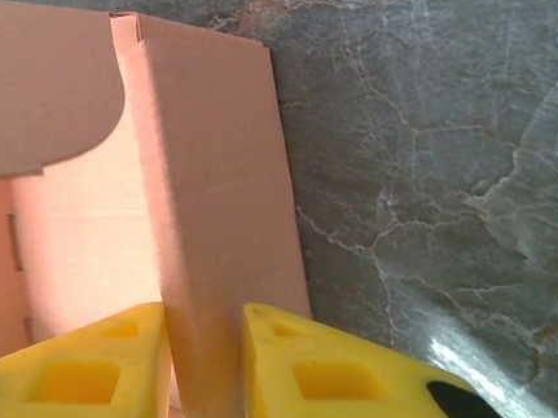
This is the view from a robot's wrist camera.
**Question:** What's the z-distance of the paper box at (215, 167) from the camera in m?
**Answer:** 0.096

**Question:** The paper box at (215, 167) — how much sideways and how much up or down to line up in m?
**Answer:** right: 0.001; up: 0.025

